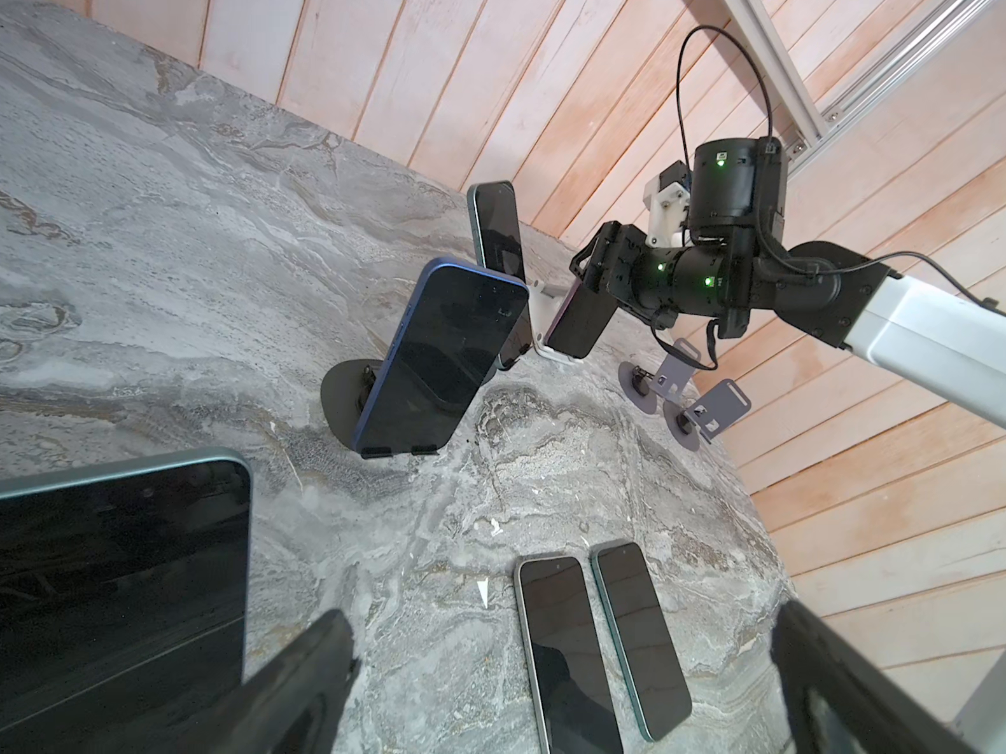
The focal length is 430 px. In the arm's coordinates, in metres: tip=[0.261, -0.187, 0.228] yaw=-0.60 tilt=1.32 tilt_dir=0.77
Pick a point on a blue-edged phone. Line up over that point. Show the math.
Blue-edged phone: pixel (466, 307)
Going straight down, the gripper lands at: (289, 752)
Gap right in the picture ≈ -0.014 m, ignoring height (the point only appears right of the landing spot because of the viewpoint)
Gap up in the picture ≈ 0.178 m
Picture right, in the arm's axes = (cos(yaw), sin(yaw)) = (cos(-0.60), sin(-0.60)) = (0.825, -0.565)
Picture up, in the arm's axes = (-sin(yaw), cos(yaw)) = (0.565, 0.825)
Move = gap right * picture right + gap up * picture up = -0.014 * (0.825, -0.565) + 0.178 * (0.565, 0.825) = (0.089, 0.155) m
New position = tip + move = (0.261, -0.187) + (0.089, 0.155) = (0.350, -0.032) m
Distance to move = sqrt(0.089^2 + 0.155^2) = 0.179 m
Lined up before moving (within 0.02 m)? 0.179 >= 0.02, so no
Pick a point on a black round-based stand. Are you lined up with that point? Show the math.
Black round-based stand: pixel (347, 384)
Going straight down, the gripper lands at: (289, 752)
Gap right in the picture ≈ -0.046 m, ignoring height (the point only appears right of the landing spot because of the viewpoint)
Gap up in the picture ≈ 0.209 m
Picture right, in the arm's axes = (cos(yaw), sin(yaw)) = (cos(-0.60), sin(-0.60)) = (0.825, -0.565)
Picture up, in the arm's axes = (-sin(yaw), cos(yaw)) = (0.565, 0.825)
Move = gap right * picture right + gap up * picture up = -0.046 * (0.825, -0.565) + 0.209 * (0.565, 0.825) = (0.080, 0.198) m
New position = tip + move = (0.261, -0.187) + (0.080, 0.198) = (0.341, 0.011) m
Distance to move = sqrt(0.080^2 + 0.198^2) = 0.214 m
Lined up (within 0.02 m)? 0.214 >= 0.02, so no
